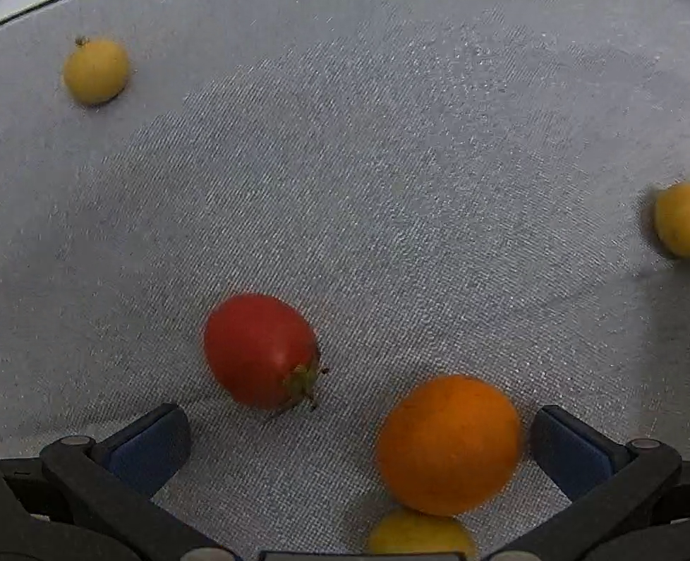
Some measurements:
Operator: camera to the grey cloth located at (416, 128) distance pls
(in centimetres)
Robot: 17.0 centimetres.
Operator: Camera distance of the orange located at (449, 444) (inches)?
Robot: 4.6 inches.
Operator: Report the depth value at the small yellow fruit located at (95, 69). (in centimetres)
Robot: 16.6 centimetres.
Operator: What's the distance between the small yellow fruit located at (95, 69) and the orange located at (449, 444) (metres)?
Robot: 0.171 metres.
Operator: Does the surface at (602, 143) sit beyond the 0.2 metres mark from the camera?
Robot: No.
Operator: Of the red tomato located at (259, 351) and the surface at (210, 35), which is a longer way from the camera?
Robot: The surface at (210, 35).
